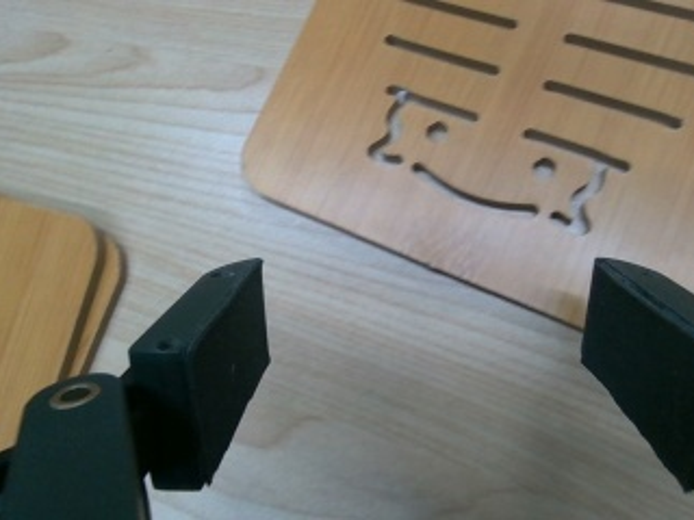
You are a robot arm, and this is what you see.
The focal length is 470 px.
Point [157, 96] and point [608, 63] differ in depth, and the closer of them is point [608, 63].
Point [222, 37] and point [326, 280] differ in depth, and the closer of them is point [326, 280].
Point [525, 434] and point [363, 111] differ in depth, and the closer of them is point [525, 434].
Point [202, 74] lies at roughly 16.1 centimeters from the camera.
The direct distance between point [363, 111] and point [157, 96] works out to 7.4 centimeters.
The vector from point [525, 434] to point [326, 280] has a length of 6.6 centimeters.
The estimated distance from point [202, 74] to point [222, 37] is 1.4 centimeters.
